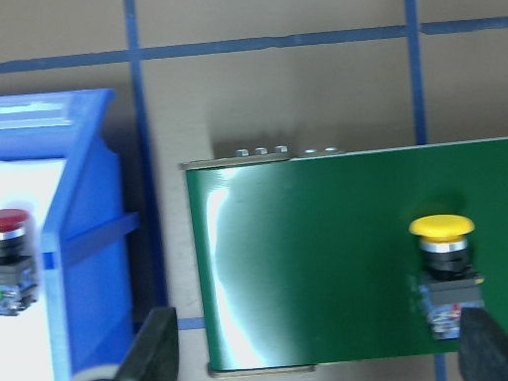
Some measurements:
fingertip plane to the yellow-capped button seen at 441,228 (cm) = 15.7
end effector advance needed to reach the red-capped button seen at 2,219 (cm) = 18.3
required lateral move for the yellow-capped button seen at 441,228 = right
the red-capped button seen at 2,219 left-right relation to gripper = left
